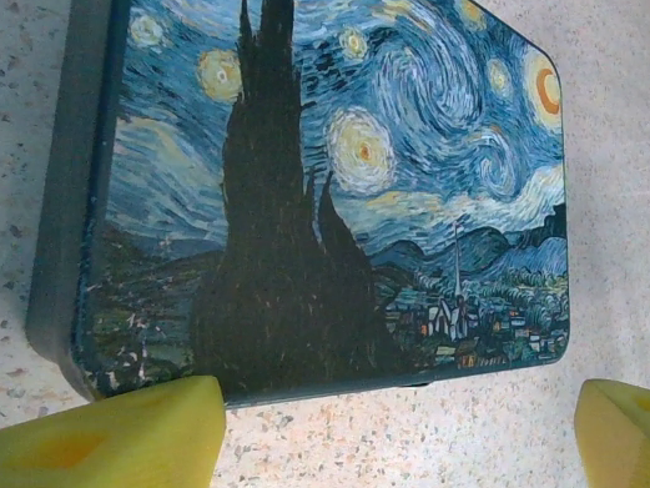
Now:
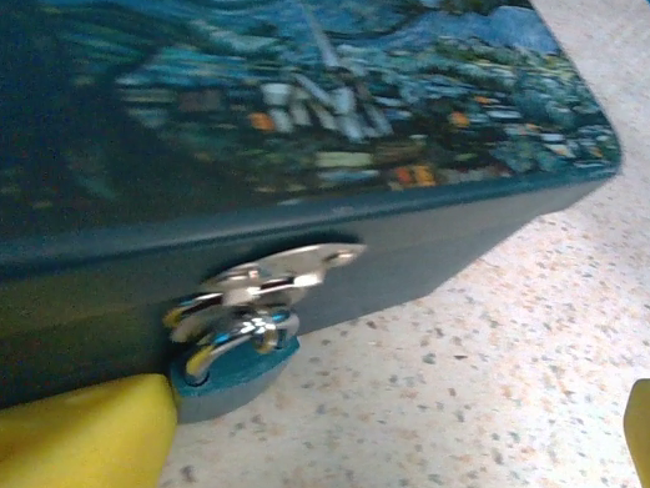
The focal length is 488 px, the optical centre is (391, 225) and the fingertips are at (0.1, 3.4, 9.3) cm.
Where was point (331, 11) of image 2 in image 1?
[466, 256]
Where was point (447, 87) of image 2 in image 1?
[498, 306]
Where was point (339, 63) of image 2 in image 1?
[460, 292]
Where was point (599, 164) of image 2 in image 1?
[550, 356]
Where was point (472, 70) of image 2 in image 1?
[514, 292]
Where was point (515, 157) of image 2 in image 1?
[512, 351]
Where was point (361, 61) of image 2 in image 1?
[468, 290]
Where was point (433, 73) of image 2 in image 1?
[496, 296]
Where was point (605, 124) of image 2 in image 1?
[567, 328]
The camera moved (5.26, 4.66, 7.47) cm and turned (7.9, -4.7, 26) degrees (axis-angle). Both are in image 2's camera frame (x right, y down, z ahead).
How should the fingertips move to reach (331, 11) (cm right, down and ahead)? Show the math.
Same point in image 1: (466, 256)
Lens distortion: small
Without the rotation = (466, 256) rotated by (-7.9, 4.7, -26) degrees = (529, 277)
Shift in y = 277 - 11 = 266 px
Pixels from centre = 277 - 225 = 52 px
Depth = (focal length * move down - pixels from centre * move ahead) / shift = (488 * 4.66 - 52 * 7.47) / 266 = (2274.08 - 388.44) / 266 = 1885.64 / 266 = 7.1 cm
Right of the camera = (x - centre x) * depth / focal length = (331 - 391) * 7.1 / 488 = -0.9 cm
Down from the camera = (y - centre y) * depth / focal length = (11 - 225) * 7.1 / 488 = -3.1 cm
Offset = (right, down, depth) - fingertips = (-0.9, -3.1, 7.1) - (0.1, 3.4, 9.3) = (-1.0, -6.5, -2.2) cm
Between the fingers? no
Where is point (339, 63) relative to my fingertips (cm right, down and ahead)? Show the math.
Same point in image 1: (460, 292)
Lens distortion: small
Without the rotation = (460, 292) rotated by (-7.9, 4.7, -26) degrees = (541, 313)
Shift in y = 313 - 63 = 250 px
Pixels from centre = 313 - 225 = 88 px
Depth = (focal length * move down - pixels from centre * move ahead) / shift = (488 * 4.66 - 88 * 7.47) / 250 = (2274.08 - 657.36) / 250 = 1616.72 / 250 = 6.5 cm
Right of the camera = (x - centre x) * depth / focal length = (339 - 391) * 6.5 / 488 = -0.7 cm
Down from the camera = (y - centre y) * depth / focal length = (63 - 225) * 6.5 / 488 = -2.2 cm
Offset = (right, down, depth) - fingertips = (-0.7, -2.2, 6.5) - (0.1, 3.4, 9.3) = (-0.8, -5.6, -2.8) cm
Between the fingers? no
